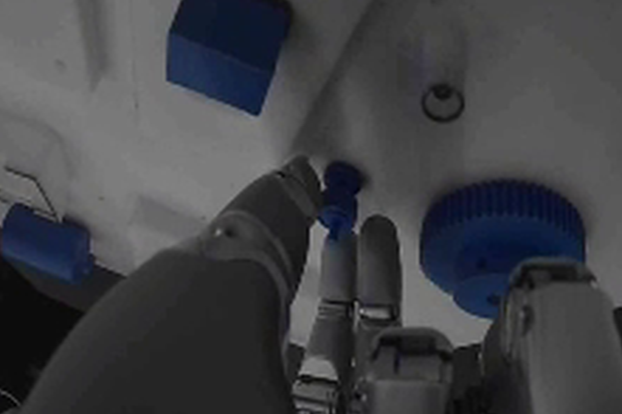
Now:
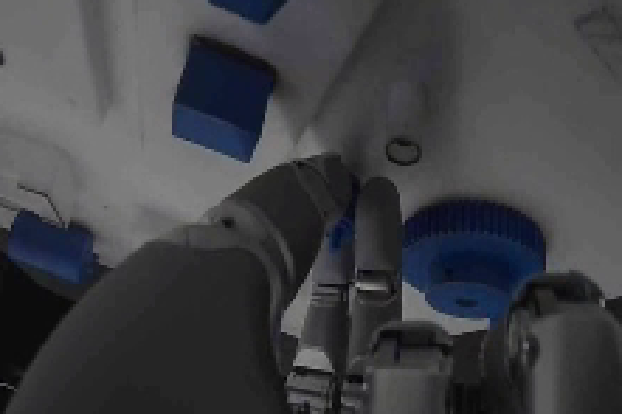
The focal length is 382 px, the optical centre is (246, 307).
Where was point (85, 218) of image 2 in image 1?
[80, 211]
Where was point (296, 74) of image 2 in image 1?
[315, 11]
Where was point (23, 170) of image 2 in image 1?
[12, 151]
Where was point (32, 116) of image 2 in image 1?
[21, 91]
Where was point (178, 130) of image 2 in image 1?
[174, 74]
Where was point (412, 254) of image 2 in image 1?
[440, 245]
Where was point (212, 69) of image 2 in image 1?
out of view
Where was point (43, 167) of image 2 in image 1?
[33, 148]
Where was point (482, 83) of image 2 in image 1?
[526, 31]
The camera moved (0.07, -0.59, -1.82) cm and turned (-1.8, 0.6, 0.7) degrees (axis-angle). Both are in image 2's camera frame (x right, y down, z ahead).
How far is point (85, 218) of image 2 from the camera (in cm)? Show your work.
In image 1: (80, 211)
Lens distortion: too large to triangulate
Estimated depth ≈ 24.5 cm
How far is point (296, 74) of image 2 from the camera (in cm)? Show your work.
In image 1: (315, 11)
Lens distortion: too large to triangulate
Estimated depth ≈ 8.7 cm
